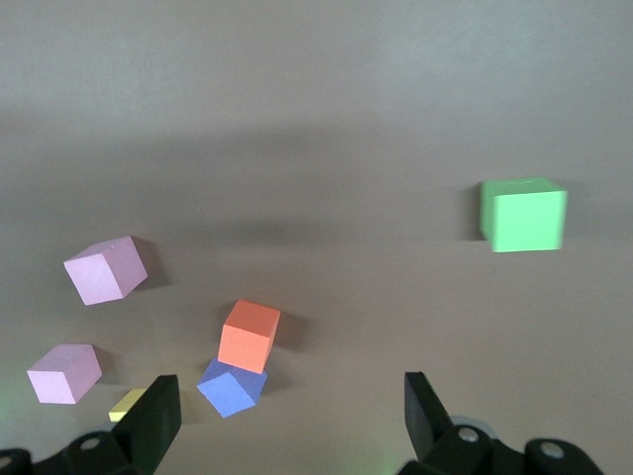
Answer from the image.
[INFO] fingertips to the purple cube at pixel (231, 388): 38.2 centimeters
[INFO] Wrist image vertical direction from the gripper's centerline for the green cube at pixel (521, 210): up
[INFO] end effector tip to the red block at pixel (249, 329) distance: 32.1 centimeters
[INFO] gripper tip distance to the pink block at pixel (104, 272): 39.2 centimeters
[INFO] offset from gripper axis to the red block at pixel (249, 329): left: 7.2 centimeters, then down: 8.7 centimeters
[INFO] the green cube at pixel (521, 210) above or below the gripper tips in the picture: above
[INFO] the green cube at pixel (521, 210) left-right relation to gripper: right
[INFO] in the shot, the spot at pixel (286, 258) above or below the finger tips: above
